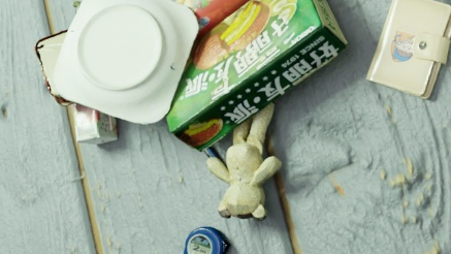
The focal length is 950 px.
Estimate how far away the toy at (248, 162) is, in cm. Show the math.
Opposite edges: (263, 108), (262, 218)
Real size ≈ 13.8 cm
Size in pixels = √((263 − 262)² + (218 − 108)²) = 110 px
Distance = focal length × real size ÷ size in pixels = 950 × 13.8 ÷ 110 = 119.2 cm
